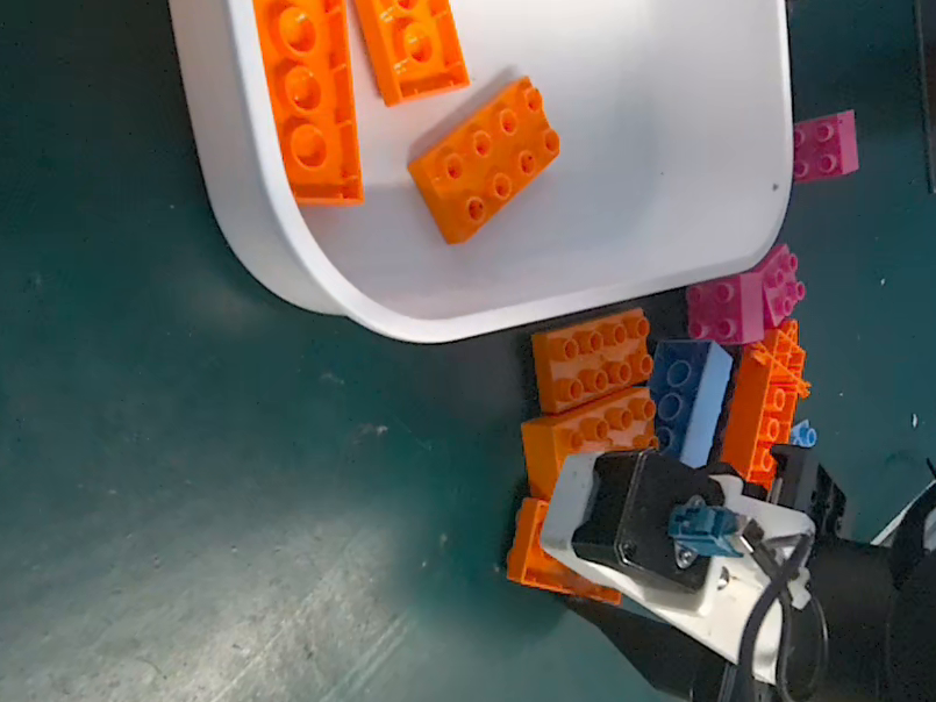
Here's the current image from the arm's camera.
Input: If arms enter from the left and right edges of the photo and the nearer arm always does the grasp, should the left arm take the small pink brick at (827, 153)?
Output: no
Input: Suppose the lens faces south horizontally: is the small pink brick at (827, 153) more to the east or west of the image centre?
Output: west
